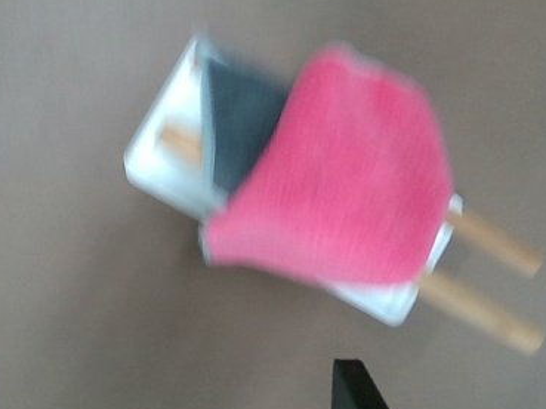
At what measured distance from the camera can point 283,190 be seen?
0.269m

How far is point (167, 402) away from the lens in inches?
16.50

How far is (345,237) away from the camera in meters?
0.281

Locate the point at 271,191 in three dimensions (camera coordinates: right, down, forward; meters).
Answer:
(-0.001, -0.006, 0.268)

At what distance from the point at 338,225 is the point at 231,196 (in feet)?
0.172

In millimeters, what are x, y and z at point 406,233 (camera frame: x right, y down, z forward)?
(65, 14, 295)

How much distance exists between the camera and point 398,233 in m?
0.293

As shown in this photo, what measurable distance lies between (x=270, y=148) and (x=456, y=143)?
22.7 centimetres

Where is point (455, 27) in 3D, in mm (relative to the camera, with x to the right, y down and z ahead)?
(135, -132, 434)

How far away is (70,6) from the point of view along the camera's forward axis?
0.358m

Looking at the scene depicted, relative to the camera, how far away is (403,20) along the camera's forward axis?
0.422m

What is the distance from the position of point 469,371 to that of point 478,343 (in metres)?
0.023

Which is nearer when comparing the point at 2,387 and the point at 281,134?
the point at 281,134

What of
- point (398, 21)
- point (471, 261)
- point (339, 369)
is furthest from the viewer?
point (471, 261)

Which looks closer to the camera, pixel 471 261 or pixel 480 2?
pixel 480 2

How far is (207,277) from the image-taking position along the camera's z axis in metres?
0.413

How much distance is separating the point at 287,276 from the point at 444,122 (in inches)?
6.49

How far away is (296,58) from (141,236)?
16.6cm

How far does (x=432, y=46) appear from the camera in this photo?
1.417 feet

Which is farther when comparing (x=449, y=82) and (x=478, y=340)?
(x=478, y=340)

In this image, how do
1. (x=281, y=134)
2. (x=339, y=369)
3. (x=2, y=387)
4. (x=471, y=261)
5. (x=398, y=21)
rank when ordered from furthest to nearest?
(x=471, y=261) → (x=398, y=21) → (x=2, y=387) → (x=281, y=134) → (x=339, y=369)

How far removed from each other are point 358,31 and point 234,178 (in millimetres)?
199

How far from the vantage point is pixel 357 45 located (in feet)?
1.365
